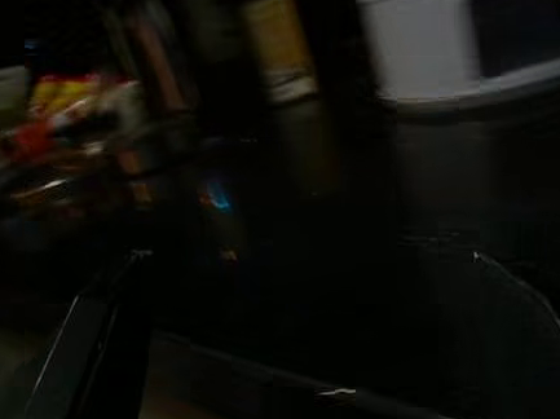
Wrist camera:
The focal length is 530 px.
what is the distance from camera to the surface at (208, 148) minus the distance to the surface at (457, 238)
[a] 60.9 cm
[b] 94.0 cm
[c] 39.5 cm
[c]
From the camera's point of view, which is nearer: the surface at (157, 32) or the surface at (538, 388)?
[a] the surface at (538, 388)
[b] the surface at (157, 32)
[a]
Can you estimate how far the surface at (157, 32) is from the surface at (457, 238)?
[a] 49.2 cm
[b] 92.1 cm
[a]
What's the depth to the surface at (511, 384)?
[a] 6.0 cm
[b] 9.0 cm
[b]
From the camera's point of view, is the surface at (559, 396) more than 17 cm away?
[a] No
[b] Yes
[a]
